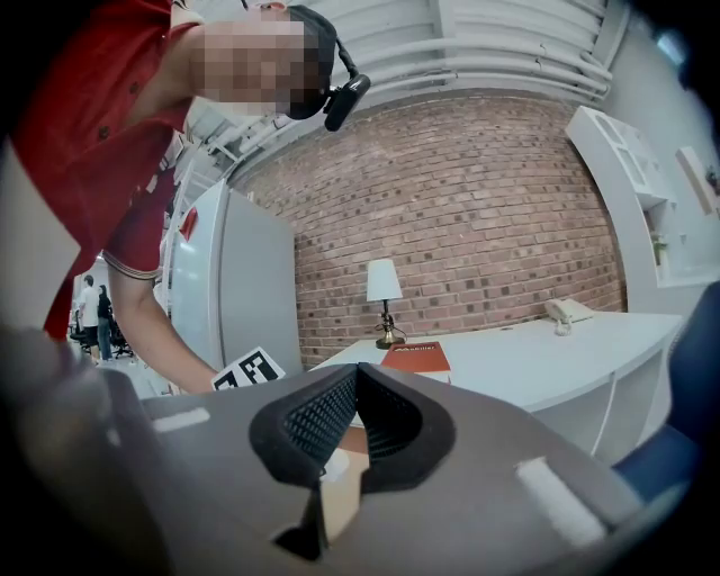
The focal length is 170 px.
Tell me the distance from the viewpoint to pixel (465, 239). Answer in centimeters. 78.4 centimeters.
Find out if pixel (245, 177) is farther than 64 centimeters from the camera Yep.
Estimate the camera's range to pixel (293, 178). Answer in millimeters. 1228 millimeters.
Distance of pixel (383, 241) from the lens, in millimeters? 931 millimeters.
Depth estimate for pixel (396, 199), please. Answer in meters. 0.923 meters.
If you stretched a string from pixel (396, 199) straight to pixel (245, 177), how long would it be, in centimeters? 178.6 centimeters.
